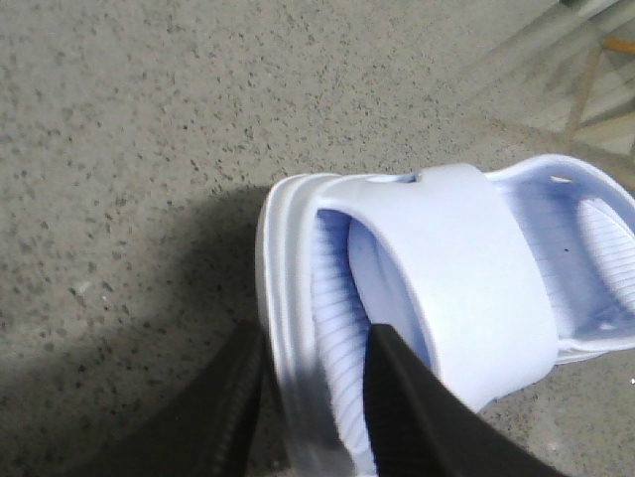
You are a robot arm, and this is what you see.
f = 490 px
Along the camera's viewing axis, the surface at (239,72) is 23 centimeters out.
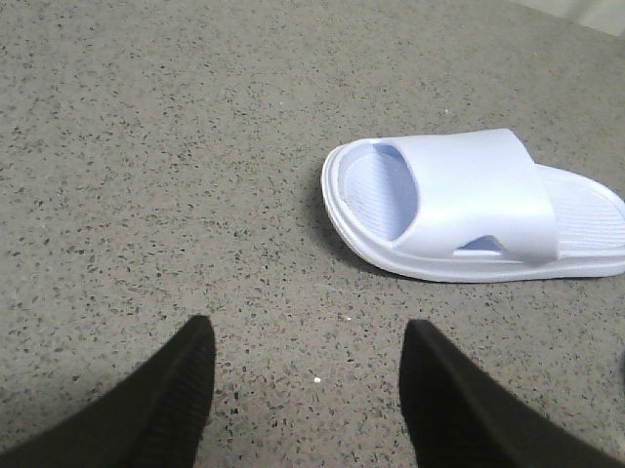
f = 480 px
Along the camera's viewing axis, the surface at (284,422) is 21 centimeters out.
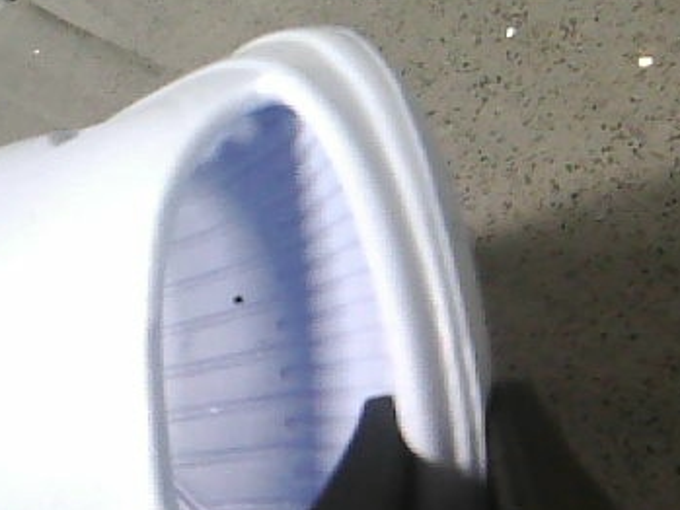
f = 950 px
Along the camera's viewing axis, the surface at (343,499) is 9 centimeters out.
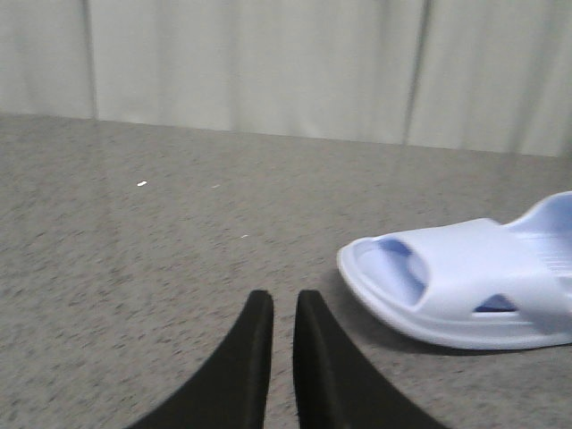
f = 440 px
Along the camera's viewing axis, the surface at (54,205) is 39 centimeters out.
